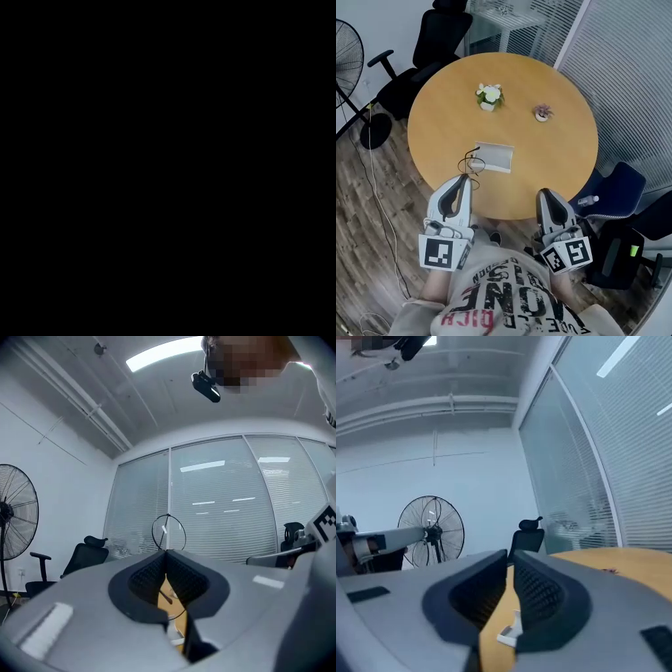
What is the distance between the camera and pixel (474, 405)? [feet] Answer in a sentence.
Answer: The z-distance from the camera to pixel (474, 405) is 5.5 feet.
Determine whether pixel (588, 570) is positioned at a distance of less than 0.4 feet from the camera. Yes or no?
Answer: Yes.
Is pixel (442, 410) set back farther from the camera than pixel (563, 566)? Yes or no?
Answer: Yes.
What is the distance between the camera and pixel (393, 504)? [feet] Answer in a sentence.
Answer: The camera's distance to pixel (393, 504) comes out to 5.5 feet.
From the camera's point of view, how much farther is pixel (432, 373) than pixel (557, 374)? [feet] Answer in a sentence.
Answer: In this image, pixel (432, 373) is behind pixel (557, 374) by roughly 2.1 feet.
